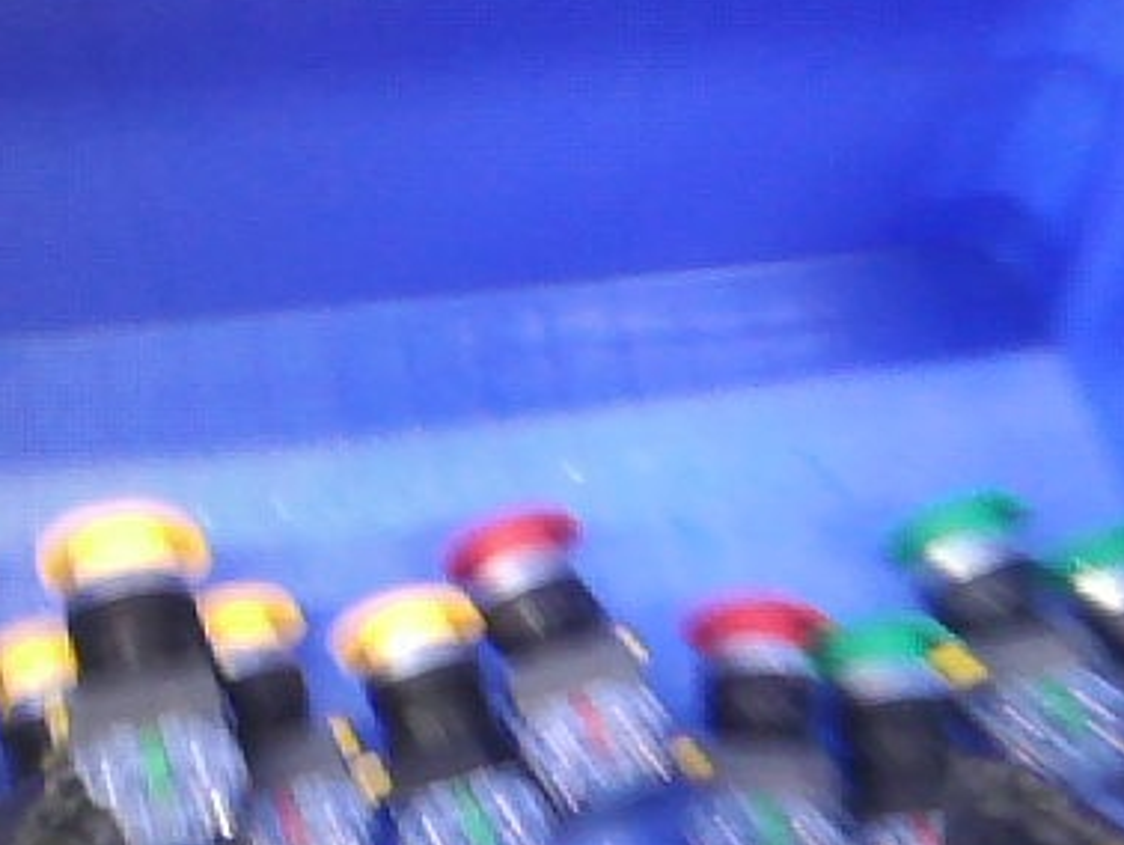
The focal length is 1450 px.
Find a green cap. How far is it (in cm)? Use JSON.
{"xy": [985, 510], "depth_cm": 38.3}
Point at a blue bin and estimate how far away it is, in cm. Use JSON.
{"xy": [730, 218], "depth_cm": 43.7}
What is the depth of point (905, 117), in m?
0.413
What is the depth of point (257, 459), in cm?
41.2
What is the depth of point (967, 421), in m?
0.435
